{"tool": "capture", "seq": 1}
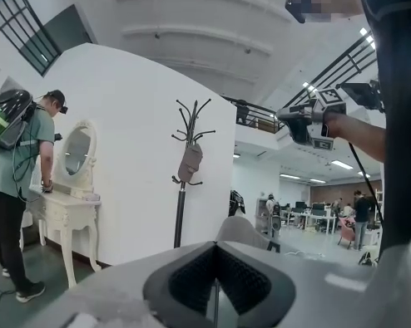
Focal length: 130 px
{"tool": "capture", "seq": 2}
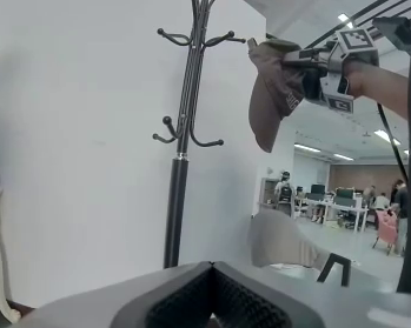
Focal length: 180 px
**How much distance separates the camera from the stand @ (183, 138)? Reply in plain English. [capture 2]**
That's 0.5 m.

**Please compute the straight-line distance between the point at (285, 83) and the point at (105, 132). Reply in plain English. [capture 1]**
Somewhere around 5.6 m.

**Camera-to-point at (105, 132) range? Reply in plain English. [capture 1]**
Maybe 1.2 m.

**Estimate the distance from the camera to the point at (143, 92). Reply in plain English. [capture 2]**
Roughly 0.8 m from the viewpoint.

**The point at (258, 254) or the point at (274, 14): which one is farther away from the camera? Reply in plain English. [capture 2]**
The point at (274, 14), by depth.

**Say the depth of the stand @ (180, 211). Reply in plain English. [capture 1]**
Somewhere near 0.8 m.

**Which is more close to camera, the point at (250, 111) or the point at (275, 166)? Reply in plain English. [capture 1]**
That would be the point at (250, 111).

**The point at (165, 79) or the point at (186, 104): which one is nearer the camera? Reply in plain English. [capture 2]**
The point at (186, 104) is in front.

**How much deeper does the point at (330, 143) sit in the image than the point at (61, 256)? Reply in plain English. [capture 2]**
Roughly 5.0 m farther from the camera.

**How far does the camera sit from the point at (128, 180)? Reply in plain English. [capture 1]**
Around 1.1 m.

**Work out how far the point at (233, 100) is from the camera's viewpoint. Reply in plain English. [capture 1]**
The point at (233, 100) sits about 3.7 m away.

